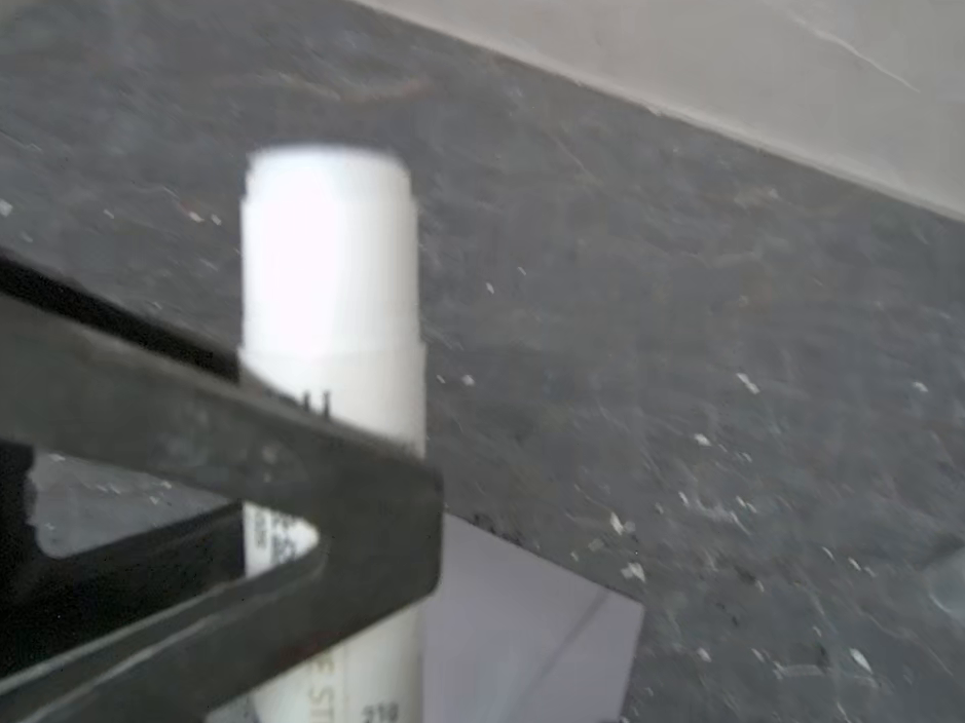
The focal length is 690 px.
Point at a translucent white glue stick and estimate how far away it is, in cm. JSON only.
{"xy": [330, 351], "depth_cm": 8.5}
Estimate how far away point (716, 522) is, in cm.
37.1
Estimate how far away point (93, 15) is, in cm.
58.7
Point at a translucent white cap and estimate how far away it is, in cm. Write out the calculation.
Location: (330, 201)
Endpoints: (328, 145), (331, 353)
Span in the image = sqrt((331 - 328)**2 + (353 - 145)**2) = 208 px
Physical span ~ 2.4 cm
Distance from the camera = focal length * physical span / span in the image = 690 * 2.4 / 208 = 8.0 cm
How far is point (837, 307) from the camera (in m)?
0.46
